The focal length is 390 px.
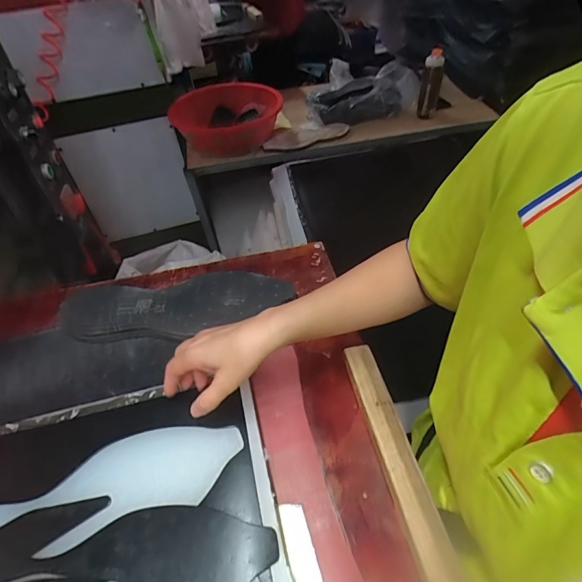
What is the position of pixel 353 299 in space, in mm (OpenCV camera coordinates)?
(66, 8, 410)

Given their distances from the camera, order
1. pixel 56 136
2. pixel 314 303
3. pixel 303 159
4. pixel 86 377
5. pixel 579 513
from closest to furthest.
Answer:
pixel 579 513 → pixel 314 303 → pixel 86 377 → pixel 303 159 → pixel 56 136

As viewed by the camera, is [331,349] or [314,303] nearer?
[314,303]

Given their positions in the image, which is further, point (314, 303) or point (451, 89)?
point (451, 89)

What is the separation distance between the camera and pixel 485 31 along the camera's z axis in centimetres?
138.5

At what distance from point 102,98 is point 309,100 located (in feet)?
2.703

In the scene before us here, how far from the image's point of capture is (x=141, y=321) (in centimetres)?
54.8

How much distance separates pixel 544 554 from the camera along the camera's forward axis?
20.2cm

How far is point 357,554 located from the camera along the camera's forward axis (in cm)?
36.5

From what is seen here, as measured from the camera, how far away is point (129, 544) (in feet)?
1.142

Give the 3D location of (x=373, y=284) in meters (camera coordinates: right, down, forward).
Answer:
(0.089, -0.007, 0.420)

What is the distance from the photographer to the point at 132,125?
1570 mm

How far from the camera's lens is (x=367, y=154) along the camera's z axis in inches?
53.83

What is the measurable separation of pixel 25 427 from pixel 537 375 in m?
0.495

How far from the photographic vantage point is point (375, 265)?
1.425 ft

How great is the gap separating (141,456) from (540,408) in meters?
0.365

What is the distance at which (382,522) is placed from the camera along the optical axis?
38.5cm

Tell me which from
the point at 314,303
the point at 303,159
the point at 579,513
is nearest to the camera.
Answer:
the point at 579,513

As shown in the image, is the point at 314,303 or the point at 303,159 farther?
the point at 303,159

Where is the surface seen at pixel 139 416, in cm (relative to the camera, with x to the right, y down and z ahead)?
(-16.8, 13.9, 43.4)

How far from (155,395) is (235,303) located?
6.52 inches

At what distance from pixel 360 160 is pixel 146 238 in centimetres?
108.5

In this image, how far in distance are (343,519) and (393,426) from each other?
0.106m
